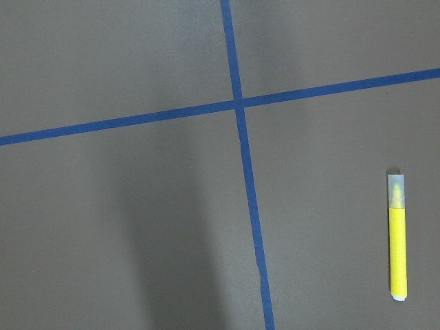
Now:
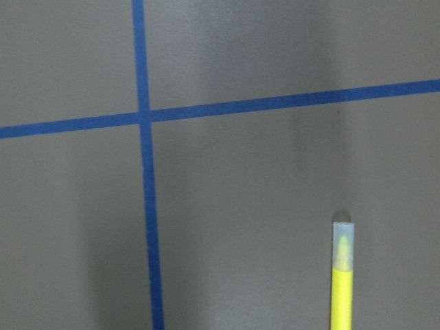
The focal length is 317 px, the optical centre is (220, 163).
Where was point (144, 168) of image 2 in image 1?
[240, 142]
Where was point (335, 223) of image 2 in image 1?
[389, 175]
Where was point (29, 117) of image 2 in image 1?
[148, 109]
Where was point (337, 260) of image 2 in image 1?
[393, 201]
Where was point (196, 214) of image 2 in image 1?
[283, 174]
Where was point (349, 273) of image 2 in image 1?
[402, 210]
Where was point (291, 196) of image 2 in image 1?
[354, 157]
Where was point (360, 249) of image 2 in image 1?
[409, 193]
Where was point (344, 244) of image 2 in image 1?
[397, 189]
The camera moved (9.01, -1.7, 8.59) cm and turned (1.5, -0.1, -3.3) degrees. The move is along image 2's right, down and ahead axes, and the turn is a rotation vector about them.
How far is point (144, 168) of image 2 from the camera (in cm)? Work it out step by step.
In image 1: (240, 142)
Lens distortion: small
With the camera's turn undone = (240, 142) rotated by (-1.5, 0.1, 3.3) degrees = (241, 152)
Disparity in x = 241 − 144 = 97 px
Pixels from centre = 241 − 220 = 21 px
Depth = (focal length × move right − pixels from centre × move ahead) / disparity = (317 × 9.01 − 21 × 8.59) / 97 = (2856.17 − 180.39) / 97 = 2675.78 / 97 = 27.6 cm
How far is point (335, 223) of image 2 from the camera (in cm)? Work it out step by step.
In image 1: (389, 175)
Lens distortion: small
With the camera's turn undone = (389, 175) rotated by (-1.5, 0.1, 3.3) degrees = (389, 193)
Disparity in x = 389 − 335 = 54 px
Pixels from centre = 389 − 220 = 169 px
Depth = (focal length × move right − pixels from centre × move ahead) / disparity = (317 × 9.01 − 169 × 8.59) / 54 = (2856.17 − 1451.71) / 54 = 1404.46 / 54 = 26.0 cm
